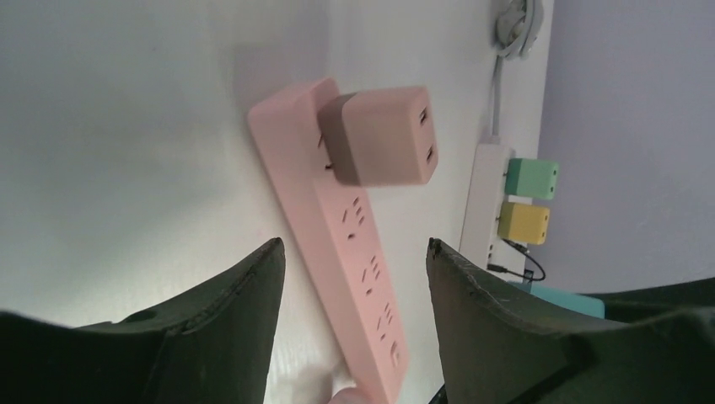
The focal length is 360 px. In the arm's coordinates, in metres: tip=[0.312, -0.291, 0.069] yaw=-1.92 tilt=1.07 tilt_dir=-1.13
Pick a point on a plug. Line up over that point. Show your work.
Plug: pixel (376, 124)
Where the gripper would land: (262, 223)
Gap right in the image ≈ 0.015 m
Gap up in the image ≈ 0.050 m
Image right, in the arm's axes = (cos(yaw), sin(yaw)) = (cos(-1.92), sin(-1.92)) = (-0.342, -0.940)
Image up, in the arm's axes = (-sin(yaw), cos(yaw)) = (0.940, -0.342)
Move = gap right × image right + gap up × image up = 0.015 × (-0.342, -0.940) + 0.050 × (0.940, -0.342) = (0.042, -0.031) m
Target = tip + move = (0.312, -0.291) + (0.042, -0.031) = (0.354, -0.322) m
Length of the move = √(0.042² + (-0.031)²) = 0.052 m
Lined up before moving (within 0.02 m)? 0.052 ≥ 0.02, so no
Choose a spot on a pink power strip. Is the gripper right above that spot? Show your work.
Pink power strip: pixel (326, 206)
Where the gripper would land: (262, 223)
Gap right in the image ≈ 0.015 m
Gap up in the image ≈ 0.011 m
Image right, in the arm's axes = (cos(yaw), sin(yaw)) = (cos(-1.92), sin(-1.92)) = (-0.342, -0.940)
Image up, in the arm's axes = (-sin(yaw), cos(yaw)) = (0.940, -0.342)
Move = gap right × image right + gap up × image up = 0.015 × (-0.342, -0.940) + 0.011 × (0.940, -0.342) = (0.005, -0.018) m
Target = tip + move = (0.312, -0.291) + (0.005, -0.018) = (0.317, -0.309) m
Length of the move = √(0.005² + (-0.018)²) = 0.019 m
Lined up (within 0.02 m)? 0.019 < 0.02, so yes
